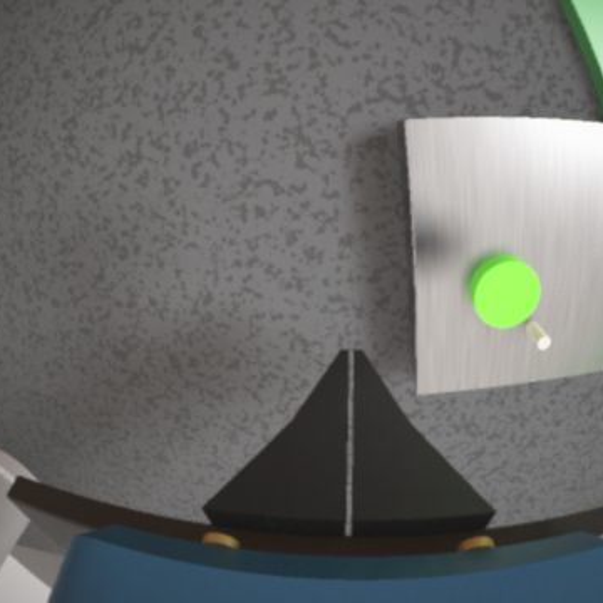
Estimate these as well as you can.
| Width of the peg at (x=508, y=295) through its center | 0.026 m |
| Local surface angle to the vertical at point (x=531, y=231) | 90° |
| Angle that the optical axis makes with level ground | 65° |
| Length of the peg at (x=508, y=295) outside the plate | 0.008 m |
